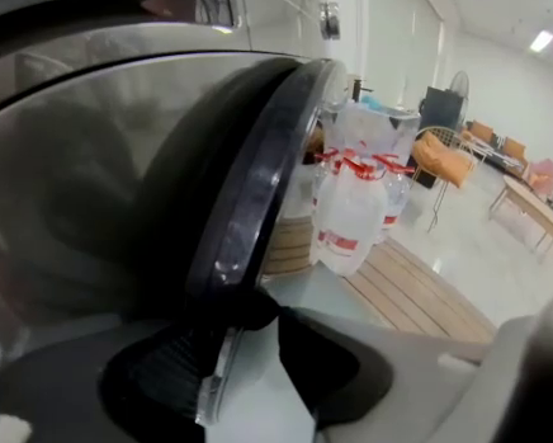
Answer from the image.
what is distance of the surface at (392, 255) to the camera
A) 49.5 cm
B) 107.6 cm
B) 107.6 cm
how far apart the surface at (392, 255) and the surface at (379, 281)
A) 25.1 cm
B) 12.1 cm
A) 25.1 cm
What's the distance from my viewpoint to the surface at (388, 208)?
A) 63.6 cm
B) 98.7 cm
B) 98.7 cm
Estimate, in the real 3D scene, the distance from the surface at (388, 208) to the surface at (392, 72).
A) 114.4 cm
B) 200.9 cm
C) 65.1 cm
B) 200.9 cm
Do you think the surface at (393, 154) or the surface at (392, 72) is closer to the camera?
A) the surface at (392, 72)
B) the surface at (393, 154)
B) the surface at (393, 154)
